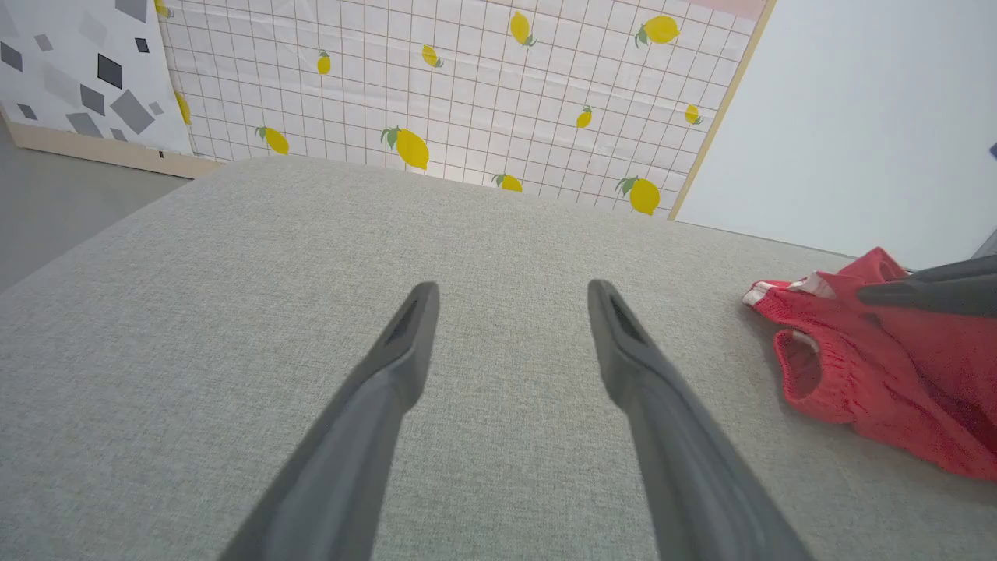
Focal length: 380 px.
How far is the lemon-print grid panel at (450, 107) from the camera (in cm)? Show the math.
Physical span ≈ 124.0 cm
Opposite edges: (190, 107), (723, 107)
Span in pixels = 723 − 190 = 533 px
Depth = focal length × physical span / span in pixels = 380 × 124.0 / 533 = 88.4 cm
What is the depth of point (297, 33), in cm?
78.5
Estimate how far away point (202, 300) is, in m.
0.23
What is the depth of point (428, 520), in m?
0.16
